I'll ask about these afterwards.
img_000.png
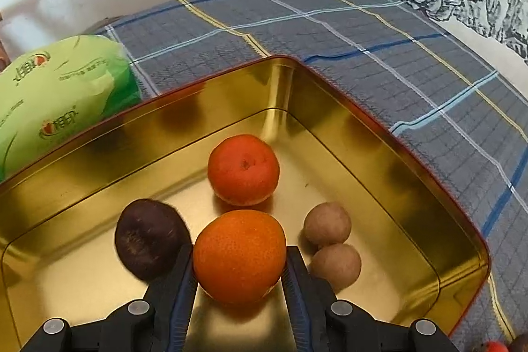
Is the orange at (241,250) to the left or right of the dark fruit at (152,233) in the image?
Right

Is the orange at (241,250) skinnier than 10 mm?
No

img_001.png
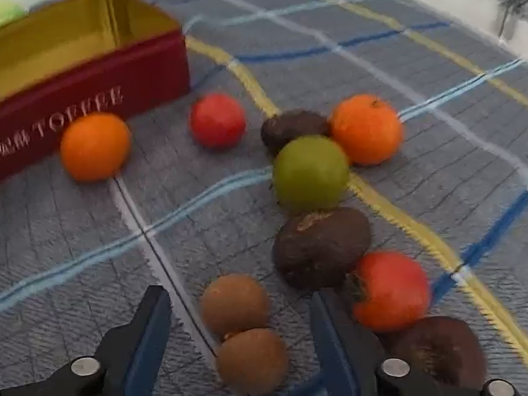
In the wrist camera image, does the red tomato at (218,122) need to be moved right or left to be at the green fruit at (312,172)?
Right

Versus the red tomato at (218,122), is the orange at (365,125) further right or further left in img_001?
Right

